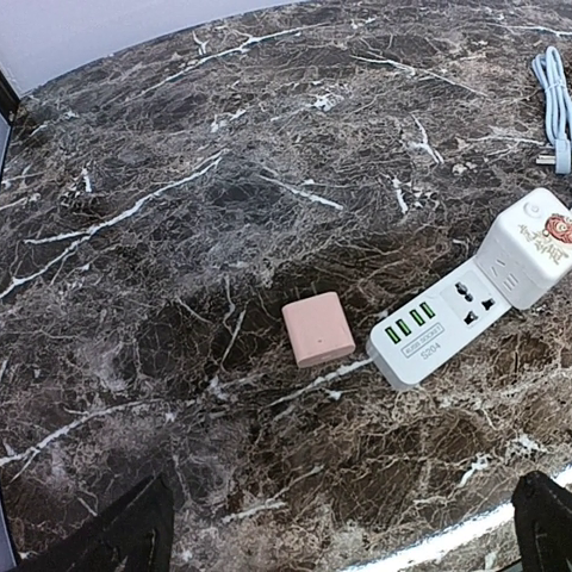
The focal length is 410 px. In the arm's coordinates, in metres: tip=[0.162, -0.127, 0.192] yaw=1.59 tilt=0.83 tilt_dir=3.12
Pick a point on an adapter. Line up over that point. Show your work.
Adapter: pixel (416, 340)
Where the gripper would land: (335, 474)
Offset right in the picture ≈ 0.055 m
Offset up in the picture ≈ 0.090 m
Picture right, in the arm's axes = (cos(yaw), sin(yaw)) = (cos(1.59), sin(1.59)) = (-0.019, 1.000)
Picture up, in the arm's axes = (-sin(yaw), cos(yaw)) = (-1.000, -0.019)
Move = offset right × picture right + offset up × picture up = 0.055 × (-0.019, 1.000) + 0.090 × (-1.000, -0.019) = (-0.091, 0.053) m
Goal = tip + move = (0.162, -0.127) + (-0.091, 0.053) = (0.071, -0.074) m
Length of the move = √((-0.091)² + 0.053²) = 0.105 m
Lined up before the move (within 0.02 m)? 0.105 ≥ 0.02, so no
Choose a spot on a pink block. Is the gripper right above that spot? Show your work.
Pink block: pixel (316, 321)
Where the gripper would land: (335, 474)
Offset right in the picture ≈ -0.013 m
Offset up in the picture ≈ 0.105 m
Picture right, in the arm's axes = (cos(yaw), sin(yaw)) = (cos(1.59), sin(1.59)) = (-0.019, 1.000)
Picture up, in the arm's axes = (-sin(yaw), cos(yaw)) = (-1.000, -0.019)
Move = offset right × picture right + offset up × picture up = -0.013 × (-0.019, 1.000) + 0.105 × (-1.000, -0.019) = (-0.105, -0.015) m
Goal = tip + move = (0.162, -0.127) + (-0.105, -0.015) = (0.057, -0.142) m
Length of the move = √((-0.105)² + (-0.015)²) = 0.106 m
Lined up (within 0.02 m)? 0.106 ≥ 0.02, so no
